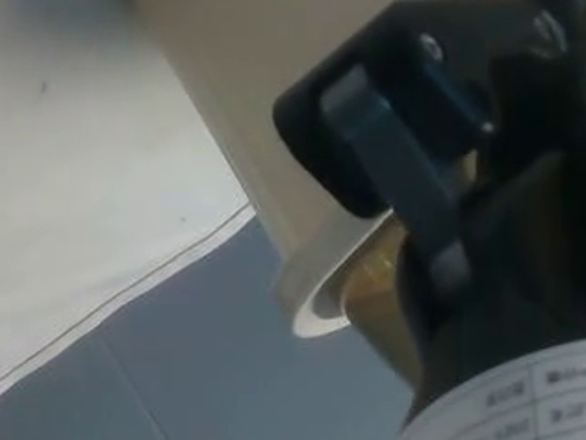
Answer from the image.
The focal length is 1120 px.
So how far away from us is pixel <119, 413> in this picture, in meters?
1.453
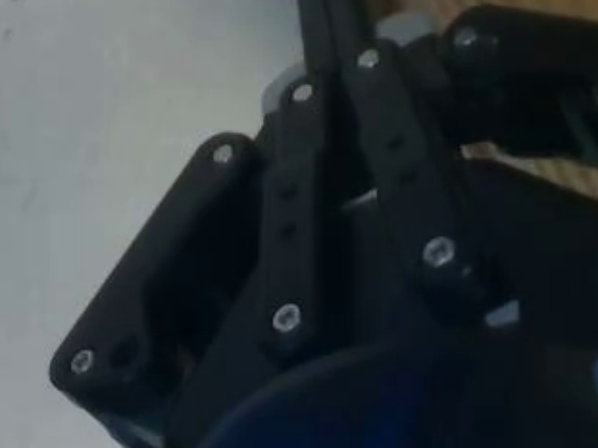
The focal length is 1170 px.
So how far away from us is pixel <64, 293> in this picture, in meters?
0.570
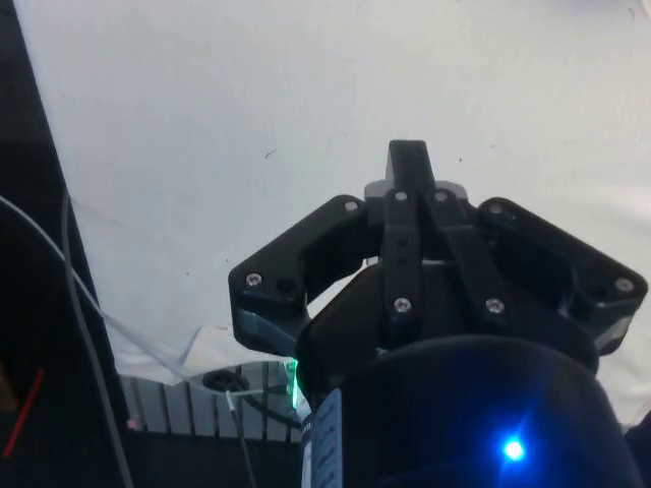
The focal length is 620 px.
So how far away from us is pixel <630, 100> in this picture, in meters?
0.589
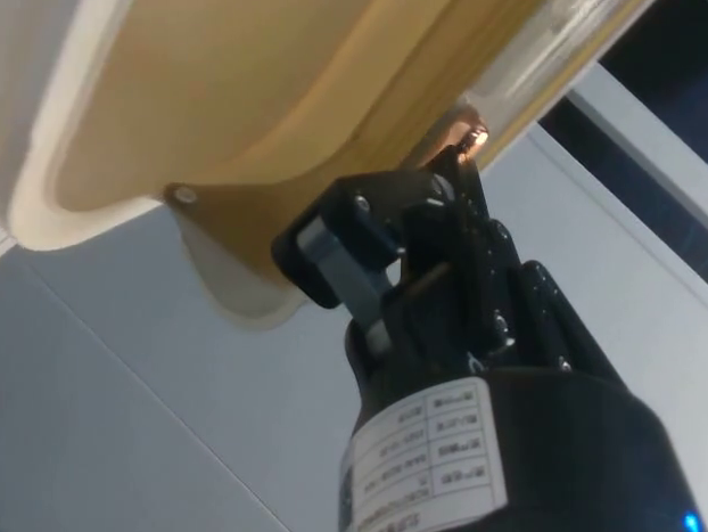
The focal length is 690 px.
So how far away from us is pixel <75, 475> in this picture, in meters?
1.352
